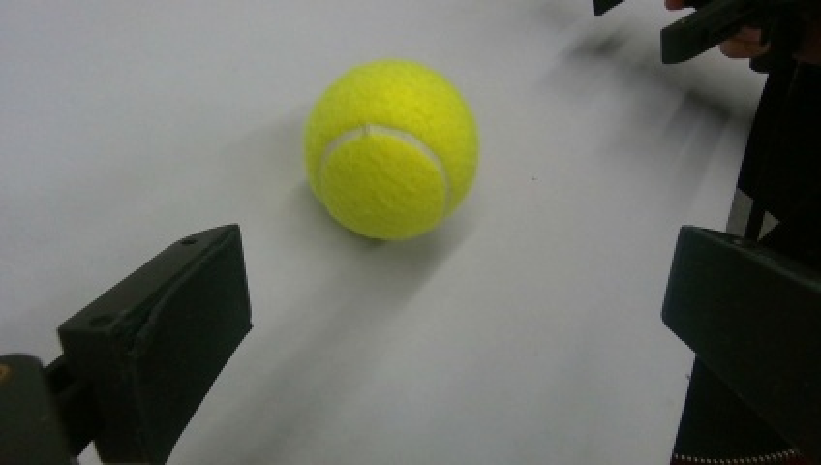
Looking through the camera, the fuzzy yellow-green tennis ball is about 13.1 centimeters away.
A grasp on the fuzzy yellow-green tennis ball requires a jaw opening of about 5.9 centimeters.
